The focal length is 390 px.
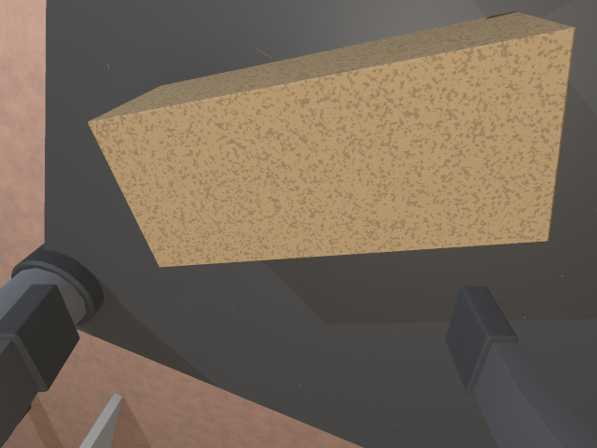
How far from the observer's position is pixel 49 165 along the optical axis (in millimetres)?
333

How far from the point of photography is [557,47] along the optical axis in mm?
151

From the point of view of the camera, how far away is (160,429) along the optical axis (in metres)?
2.05

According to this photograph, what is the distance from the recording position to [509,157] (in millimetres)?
177

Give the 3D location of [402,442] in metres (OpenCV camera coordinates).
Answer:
(0.122, 0.258, 0.457)

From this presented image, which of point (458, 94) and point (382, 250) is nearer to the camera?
point (458, 94)

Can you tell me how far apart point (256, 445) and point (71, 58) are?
208.3 cm

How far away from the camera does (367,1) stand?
0.23m

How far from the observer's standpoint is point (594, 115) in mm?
237

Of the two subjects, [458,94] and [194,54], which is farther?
[194,54]

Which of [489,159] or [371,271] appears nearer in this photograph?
[489,159]

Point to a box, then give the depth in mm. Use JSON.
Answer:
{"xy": [352, 147], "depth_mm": 188}

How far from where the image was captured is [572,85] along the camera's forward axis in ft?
0.76

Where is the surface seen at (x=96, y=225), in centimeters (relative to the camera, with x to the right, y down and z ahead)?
(-18.8, 0.1, 36.0)

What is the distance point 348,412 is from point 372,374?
0.246ft

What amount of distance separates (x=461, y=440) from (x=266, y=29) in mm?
457

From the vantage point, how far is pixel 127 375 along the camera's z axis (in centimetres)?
182.8

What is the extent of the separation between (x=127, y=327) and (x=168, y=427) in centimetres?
191.3
